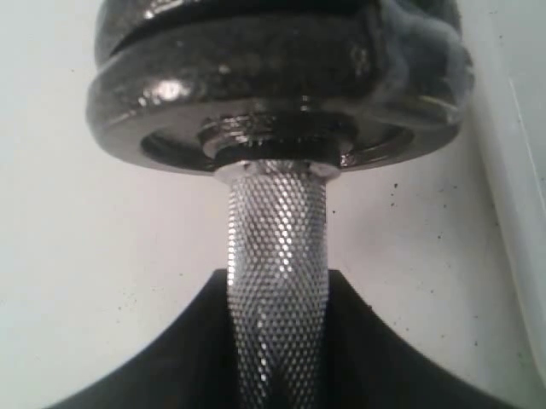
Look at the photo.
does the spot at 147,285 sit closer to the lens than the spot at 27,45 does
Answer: Yes.
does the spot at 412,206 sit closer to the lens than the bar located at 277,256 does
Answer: No.
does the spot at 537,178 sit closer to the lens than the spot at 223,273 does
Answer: No.
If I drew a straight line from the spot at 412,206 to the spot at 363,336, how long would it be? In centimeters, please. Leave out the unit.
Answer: 9.7
